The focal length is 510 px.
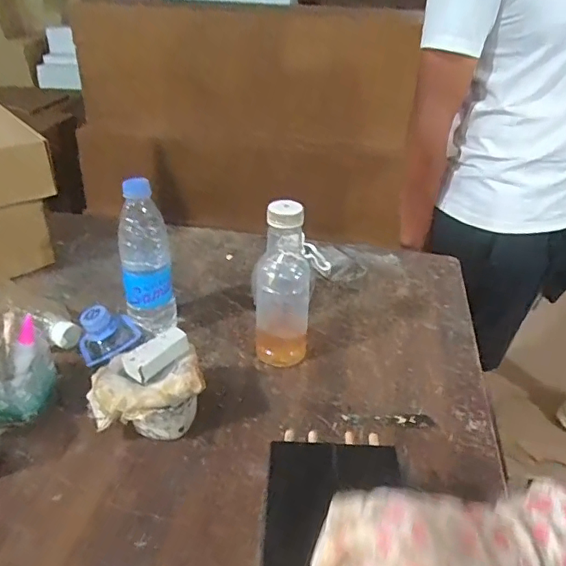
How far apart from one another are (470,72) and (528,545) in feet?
2.66

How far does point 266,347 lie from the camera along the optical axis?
2.139 ft

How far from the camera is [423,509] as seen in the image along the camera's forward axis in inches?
11.78

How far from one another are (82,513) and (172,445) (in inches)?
4.09

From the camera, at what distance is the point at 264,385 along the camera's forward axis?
619 mm

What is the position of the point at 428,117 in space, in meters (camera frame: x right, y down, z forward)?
(0.304, -0.346, 1.077)

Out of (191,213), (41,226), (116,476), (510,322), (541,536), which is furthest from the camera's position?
(191,213)

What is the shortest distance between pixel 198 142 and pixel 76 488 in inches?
63.55

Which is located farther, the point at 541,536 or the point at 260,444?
the point at 260,444

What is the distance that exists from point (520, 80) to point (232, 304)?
1.856 feet

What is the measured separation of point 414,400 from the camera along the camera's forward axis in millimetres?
603

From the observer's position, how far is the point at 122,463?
521 millimetres

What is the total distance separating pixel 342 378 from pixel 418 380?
9.3cm

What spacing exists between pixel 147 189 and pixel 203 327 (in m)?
0.21

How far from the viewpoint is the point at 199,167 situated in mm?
2000

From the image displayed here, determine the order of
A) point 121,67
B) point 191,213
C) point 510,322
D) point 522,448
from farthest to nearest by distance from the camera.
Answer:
point 191,213 > point 121,67 > point 522,448 > point 510,322

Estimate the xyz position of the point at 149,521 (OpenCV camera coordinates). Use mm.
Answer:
(-122, 218, 470)

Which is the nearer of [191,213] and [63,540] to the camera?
[63,540]

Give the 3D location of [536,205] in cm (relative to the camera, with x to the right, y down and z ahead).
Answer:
(44.7, -13.7, 90.5)

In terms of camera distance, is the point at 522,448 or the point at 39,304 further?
the point at 522,448

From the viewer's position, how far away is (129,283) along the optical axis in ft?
2.11

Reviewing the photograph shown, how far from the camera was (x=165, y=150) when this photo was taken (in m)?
1.96

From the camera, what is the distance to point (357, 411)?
0.59m
